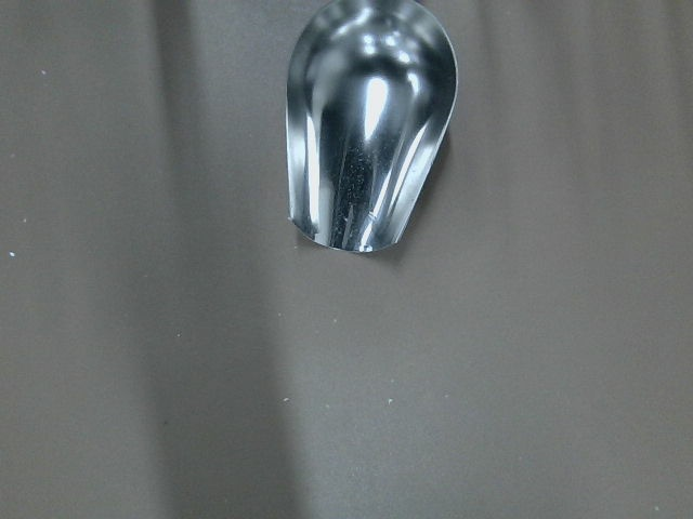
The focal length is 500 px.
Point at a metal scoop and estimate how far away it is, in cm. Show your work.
Location: (371, 89)
Endpoints: (287, 125), (446, 125)
Size in the image = 446 - 287 = 159 px
True size ≈ 9.6 cm
Distance = focal length * true size / size in the image = 500 * 9.6 / 159 = 30.2 cm
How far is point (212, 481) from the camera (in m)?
0.33
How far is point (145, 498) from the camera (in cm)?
32.6
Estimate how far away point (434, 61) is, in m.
0.29
